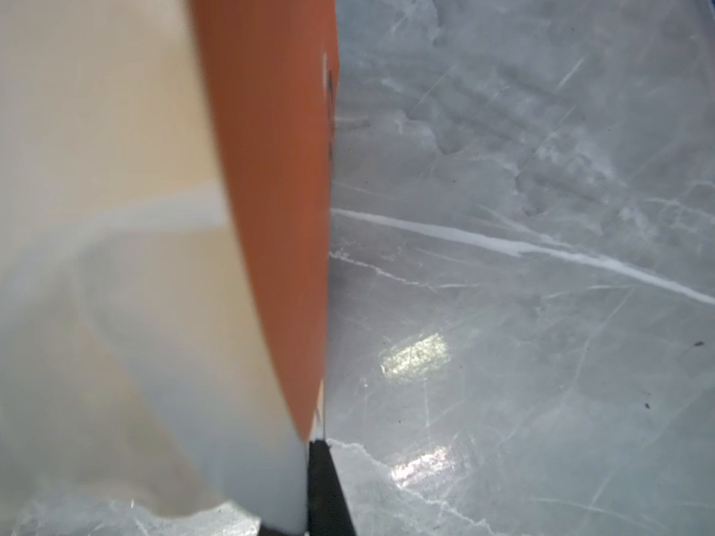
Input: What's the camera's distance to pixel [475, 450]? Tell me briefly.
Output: Roughly 155 mm.
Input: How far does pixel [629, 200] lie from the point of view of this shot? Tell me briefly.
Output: 154 mm, roughly.
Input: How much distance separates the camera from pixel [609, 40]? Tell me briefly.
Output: Somewhere near 149 mm.
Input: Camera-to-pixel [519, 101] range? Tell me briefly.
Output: About 146 mm from the camera.
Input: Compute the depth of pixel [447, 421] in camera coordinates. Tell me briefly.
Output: Approximately 153 mm.
